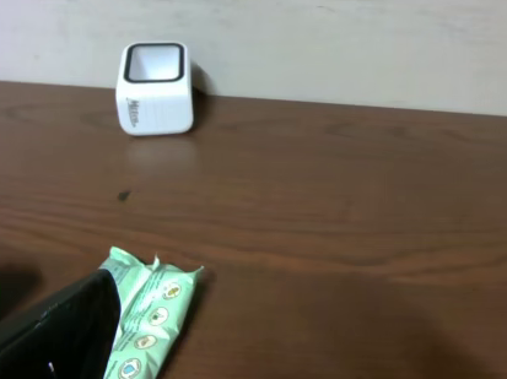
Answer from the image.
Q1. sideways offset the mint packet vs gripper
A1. 10.6 centimetres to the left

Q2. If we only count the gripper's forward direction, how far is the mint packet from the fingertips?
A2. 13.4 centimetres

